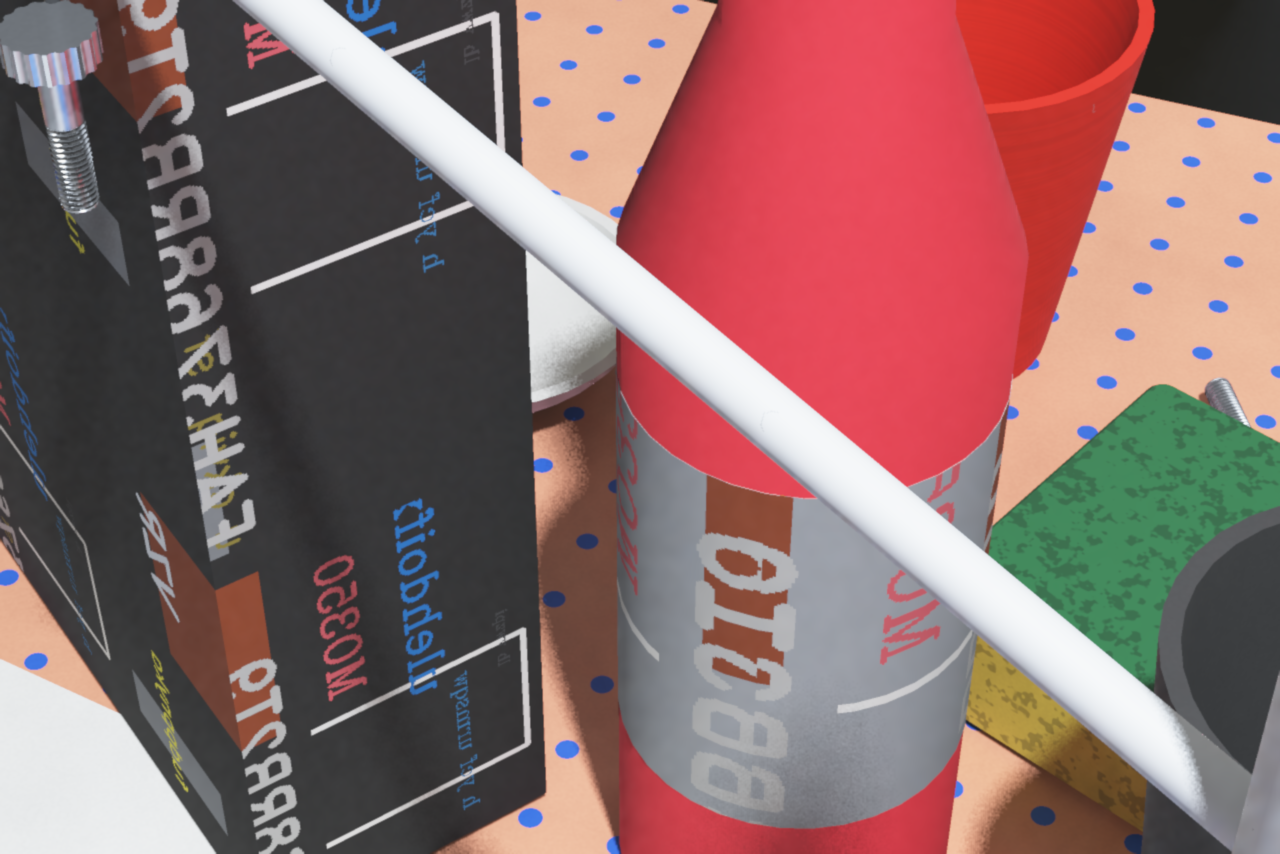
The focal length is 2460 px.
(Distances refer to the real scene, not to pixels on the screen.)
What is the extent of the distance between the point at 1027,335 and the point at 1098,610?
0.338ft

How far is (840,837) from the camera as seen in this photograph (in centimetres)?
40.6

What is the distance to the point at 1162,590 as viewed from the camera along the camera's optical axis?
450 millimetres

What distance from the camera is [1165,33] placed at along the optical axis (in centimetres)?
199.0

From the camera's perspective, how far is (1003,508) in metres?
0.515

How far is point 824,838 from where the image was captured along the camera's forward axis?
0.405m

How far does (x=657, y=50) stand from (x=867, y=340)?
1.045 feet

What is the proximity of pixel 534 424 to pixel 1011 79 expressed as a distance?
0.430ft

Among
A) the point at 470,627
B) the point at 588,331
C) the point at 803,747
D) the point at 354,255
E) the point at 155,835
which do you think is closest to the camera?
the point at 354,255

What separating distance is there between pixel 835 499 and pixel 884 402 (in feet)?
0.384

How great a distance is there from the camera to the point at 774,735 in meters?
0.388

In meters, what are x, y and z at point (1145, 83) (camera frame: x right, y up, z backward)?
(0.398, 0.270, -1.938)

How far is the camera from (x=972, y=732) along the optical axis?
470 millimetres

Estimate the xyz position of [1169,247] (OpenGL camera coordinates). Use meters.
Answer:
(0.125, 0.042, -0.580)

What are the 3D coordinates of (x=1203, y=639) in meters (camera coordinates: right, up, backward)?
(0.080, -0.030, -0.352)

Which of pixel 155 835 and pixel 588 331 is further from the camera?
pixel 588 331

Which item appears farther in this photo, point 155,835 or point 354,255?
point 155,835

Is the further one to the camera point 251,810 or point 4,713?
point 4,713

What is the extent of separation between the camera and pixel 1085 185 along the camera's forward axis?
506mm

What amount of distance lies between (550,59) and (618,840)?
253 mm

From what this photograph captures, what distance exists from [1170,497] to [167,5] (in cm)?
23.6

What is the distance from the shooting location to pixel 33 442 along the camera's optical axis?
0.443 m

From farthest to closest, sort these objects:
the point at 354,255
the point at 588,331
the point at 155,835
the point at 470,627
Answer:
the point at 588,331
the point at 155,835
the point at 470,627
the point at 354,255
